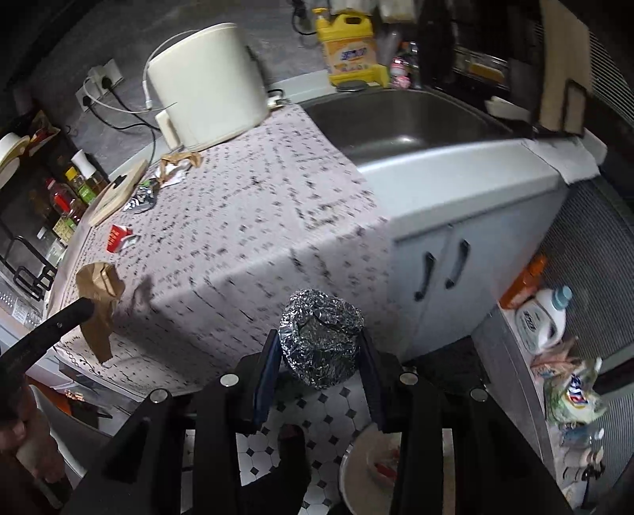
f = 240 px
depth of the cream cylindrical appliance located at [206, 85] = 313 millimeters
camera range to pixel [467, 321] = 661 millimeters
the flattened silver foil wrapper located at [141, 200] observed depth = 352 millimeters
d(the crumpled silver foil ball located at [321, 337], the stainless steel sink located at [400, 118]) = 597 millimeters
